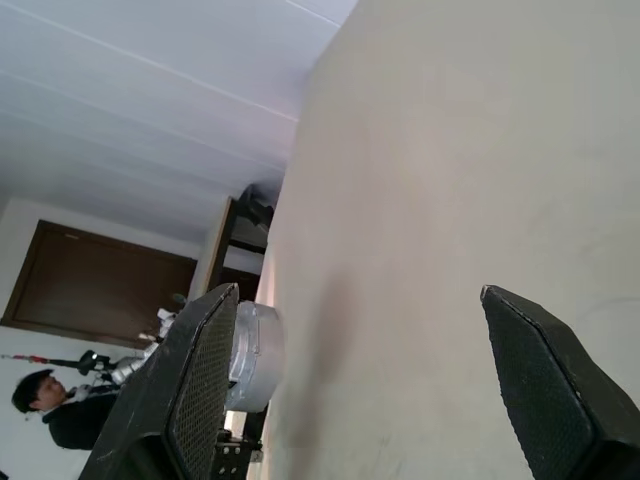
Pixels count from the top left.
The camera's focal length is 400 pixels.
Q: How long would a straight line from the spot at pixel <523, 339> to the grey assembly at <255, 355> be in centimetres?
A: 24.7
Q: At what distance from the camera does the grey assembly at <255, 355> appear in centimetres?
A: 30.2
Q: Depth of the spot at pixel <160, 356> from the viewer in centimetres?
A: 7.3
